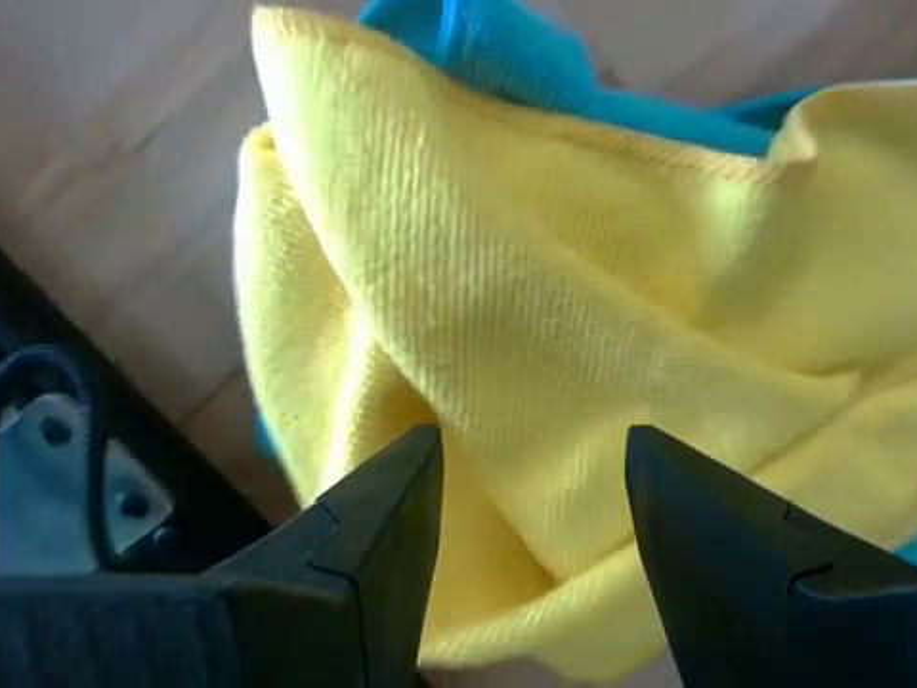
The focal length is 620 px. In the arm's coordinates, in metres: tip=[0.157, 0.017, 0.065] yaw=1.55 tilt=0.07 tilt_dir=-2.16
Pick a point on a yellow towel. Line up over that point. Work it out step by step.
Yellow towel: at (533, 278)
Where the gripper would land: (540, 397)
Error right in the picture ≈ -0.003 m
Error up in the picture ≈ 0.027 m
Picture right, in the arm's axes = (cos(yaw), sin(yaw)) = (cos(1.55), sin(1.55)) = (0.021, 1.000)
Picture up, in the arm's axes = (-sin(yaw), cos(yaw)) = (-1.000, 0.021)
Move = error right × picture right + error up × picture up = -0.003 × (0.021, 1.000) + 0.027 × (-1.000, 0.021) = (-0.027, -0.002) m
Goal = tip + move = (0.157, 0.017) + (-0.027, -0.002) = (0.130, 0.015) m
Length of the move = √((-0.027)² + (-0.002)²) = 0.027 m
Lined up already (within 0.02 m)? 0.027 ≥ 0.02, so no
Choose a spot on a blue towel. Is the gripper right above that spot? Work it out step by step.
Blue towel: at (484, 39)
Where the gripper would land: (540, 397)
Error right in the picture ≈ -0.013 m
Error up in the picture ≈ 0.074 m
Picture right, in the arm's axes = (cos(yaw), sin(yaw)) = (cos(1.55), sin(1.55)) = (0.021, 1.000)
Picture up, in the arm's axes = (-sin(yaw), cos(yaw)) = (-1.000, 0.021)
Move = error right × picture right + error up × picture up = -0.013 × (0.021, 1.000) + 0.074 × (-1.000, 0.021) = (-0.074, -0.011) m
Goal = tip + move = (0.157, 0.017) + (-0.074, -0.011) = (0.083, 0.006) m
Length of the move = √((-0.074)² + (-0.011)²) = 0.075 m
Lined up (within 0.02 m)? 0.075 ≥ 0.02, so no
